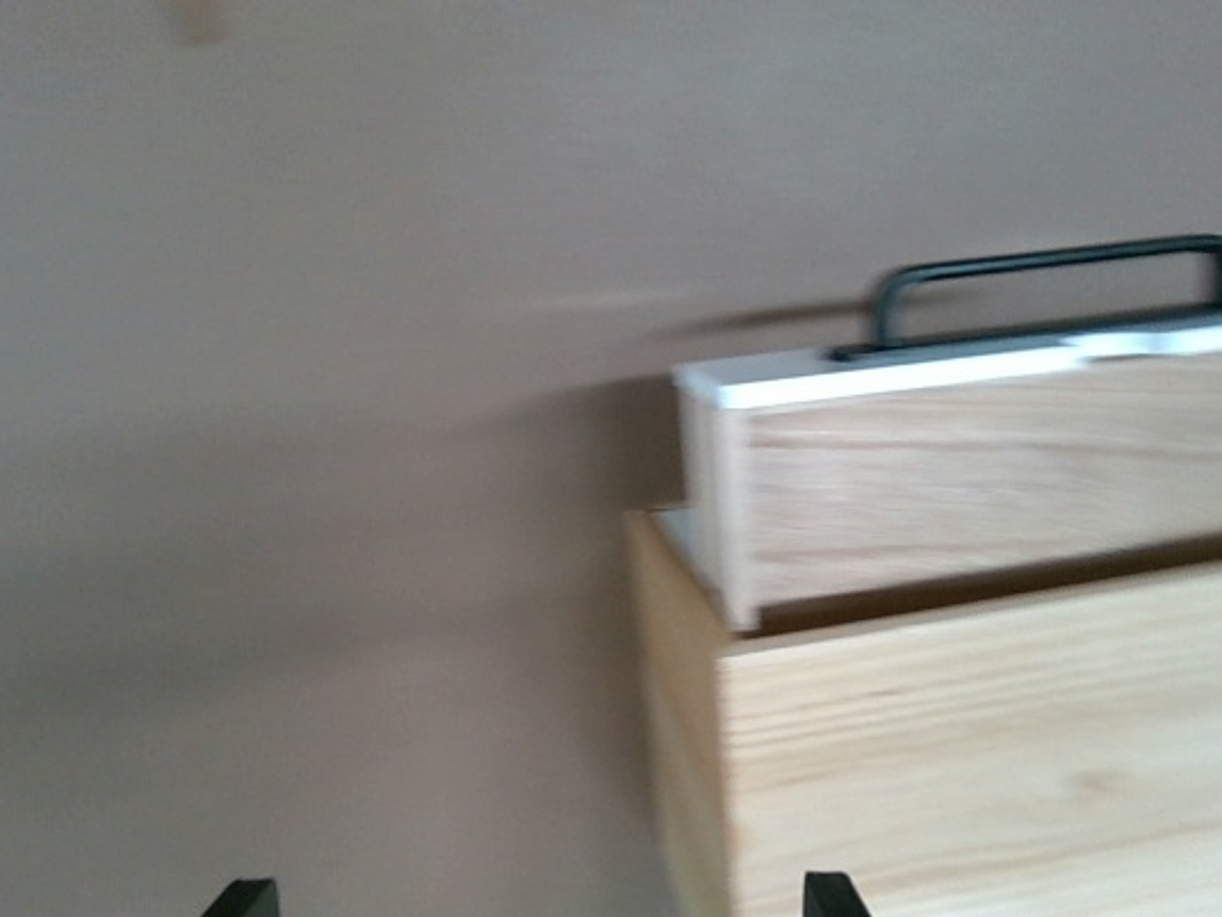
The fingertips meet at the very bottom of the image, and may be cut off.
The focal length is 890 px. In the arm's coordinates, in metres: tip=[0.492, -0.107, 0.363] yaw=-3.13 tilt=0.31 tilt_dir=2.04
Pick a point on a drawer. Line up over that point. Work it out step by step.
Drawer: pixel (983, 468)
Going straight down, the gripper lands at: (489, 437)
Error right in the image ≈ 0.217 m
Error up in the image ≈ 0.008 m, after correcting for the viewing angle (in raw pixels, the point is below the landing spot)
Image right, in the arm's axes = (cos(yaw), sin(yaw)) = (cos(-3.13), sin(-3.13)) = (-1.000, -0.012)
Image up, in the arm's axes = (-sin(yaw), cos(yaw)) = (0.012, -1.000)
Move = error right · image right + error up · image up = 0.217 · (-1.000, -0.012) + 0.008 · (0.012, -1.000) = (-0.217, -0.011) m
New position = tip + move = (0.492, -0.107) + (-0.217, -0.011) = (0.275, -0.118) m
Distance to move = √((-0.217)² + (-0.011)²) = 0.217 m
Lined up before the move (within 0.02 m)? 0.217 ≥ 0.02, so no
